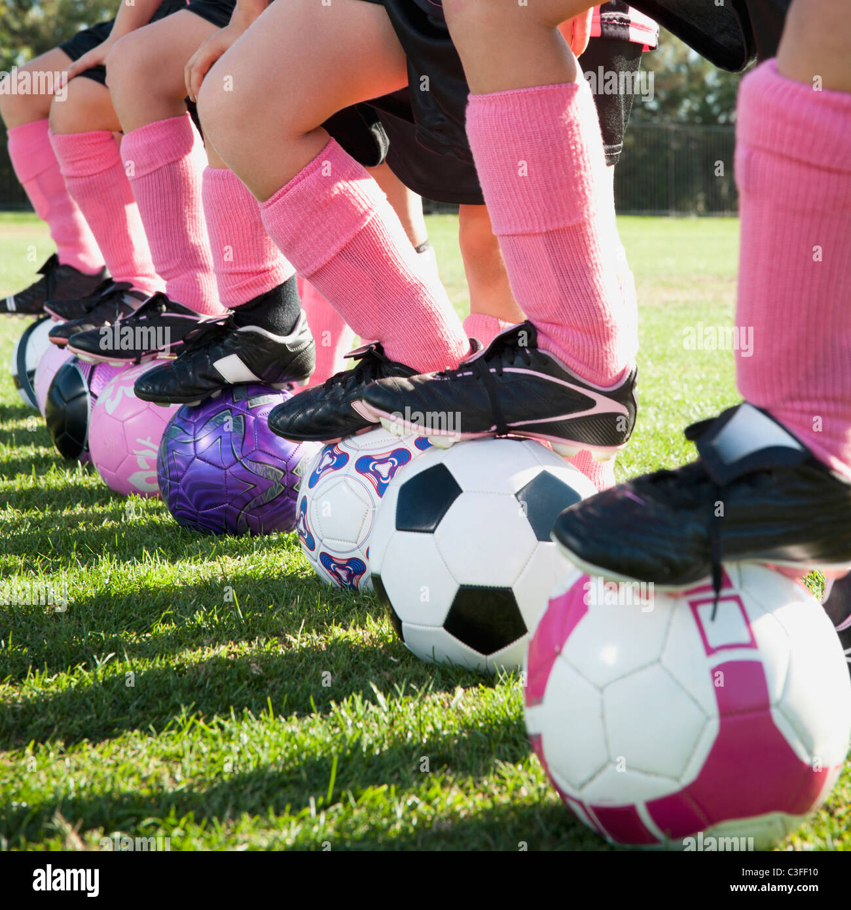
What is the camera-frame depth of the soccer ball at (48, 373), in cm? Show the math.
Edges: (67, 349), (39, 410)
Actual size across the line of sight ≈ 30.6 cm
Apparent size = √((67 - 39)² + (410 - 349)²) = 67 px
Focal length ≈ 930 px
Depth = focal length × actual size / apparent size = 930 × 30.6 / 67 = 424.7 cm
